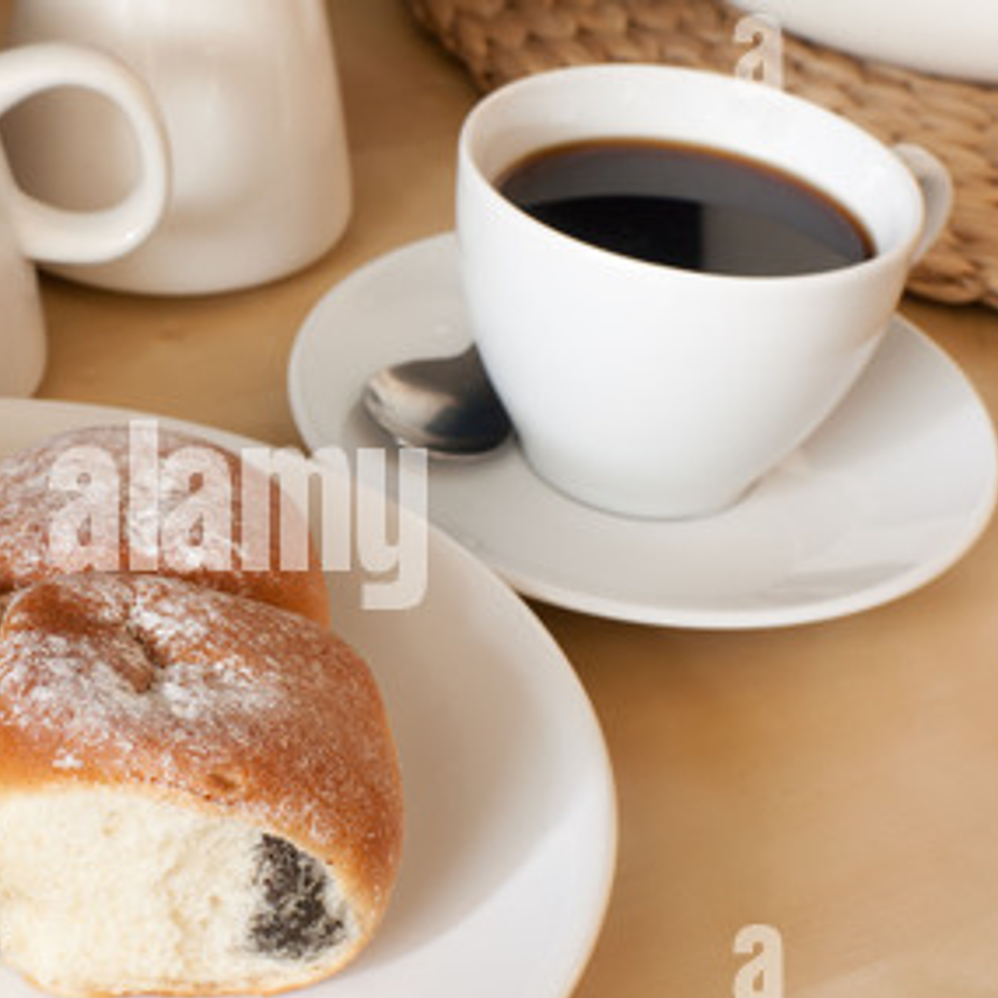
Before I go further, how long is the white saucer at (x=709, y=565)? Reply in plain English.
14.9 cm end to end.
In the real world, how wide is the white coffee cup at (x=670, y=330)? Reply in plain English.
Around 9.3 cm across.
